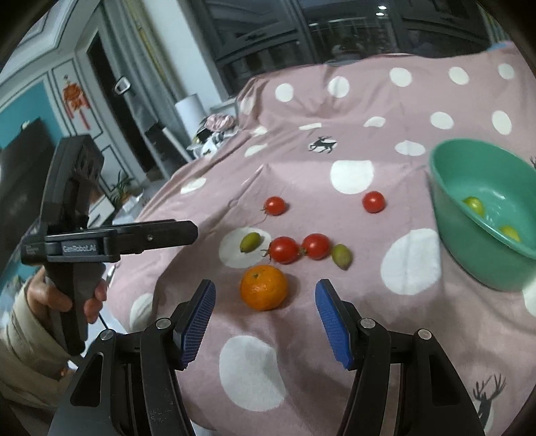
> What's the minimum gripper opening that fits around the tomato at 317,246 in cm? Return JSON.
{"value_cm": 2.9}
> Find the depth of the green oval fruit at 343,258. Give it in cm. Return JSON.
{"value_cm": 19.1}
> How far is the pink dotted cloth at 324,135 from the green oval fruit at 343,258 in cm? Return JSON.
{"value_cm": 40.3}
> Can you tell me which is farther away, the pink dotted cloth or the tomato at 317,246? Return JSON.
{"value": "pink dotted cloth"}
